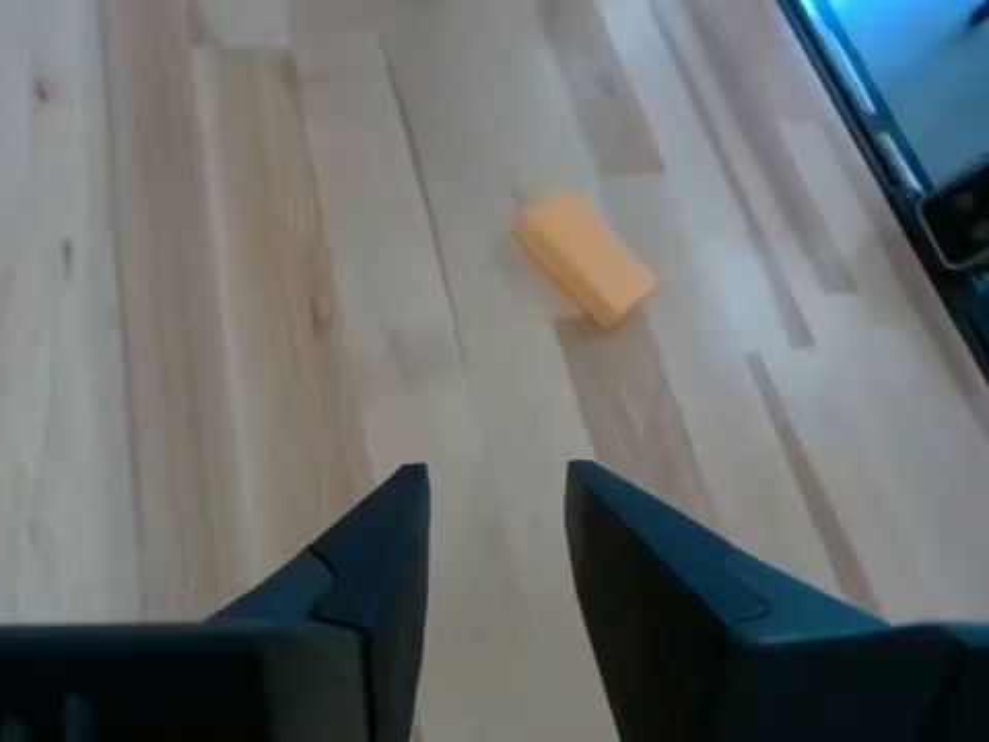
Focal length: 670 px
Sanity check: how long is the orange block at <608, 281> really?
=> Best guess, 6.1cm.
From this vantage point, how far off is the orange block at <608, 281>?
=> I'd estimate 27.8cm.
